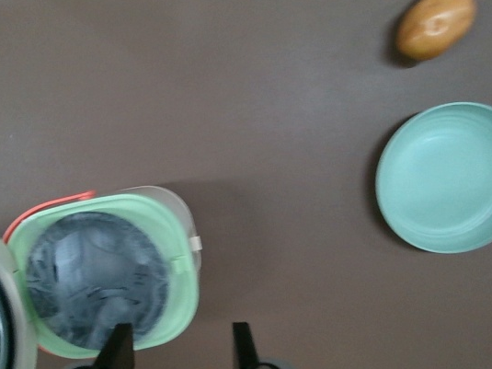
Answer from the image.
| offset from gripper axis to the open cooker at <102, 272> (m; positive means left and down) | [0.091, 0.031] |
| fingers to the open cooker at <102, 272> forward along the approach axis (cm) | 18.1 |
